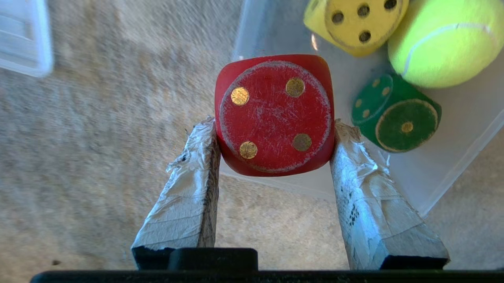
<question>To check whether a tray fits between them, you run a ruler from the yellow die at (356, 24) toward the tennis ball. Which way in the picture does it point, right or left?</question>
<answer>right</answer>
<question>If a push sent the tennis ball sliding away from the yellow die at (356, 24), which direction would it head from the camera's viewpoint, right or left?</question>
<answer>right</answer>
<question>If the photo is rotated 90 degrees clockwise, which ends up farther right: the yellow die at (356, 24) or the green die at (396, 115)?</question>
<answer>the yellow die</answer>
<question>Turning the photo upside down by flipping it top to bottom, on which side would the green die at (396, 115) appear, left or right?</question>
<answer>right</answer>
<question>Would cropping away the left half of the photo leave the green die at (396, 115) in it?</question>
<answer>yes</answer>
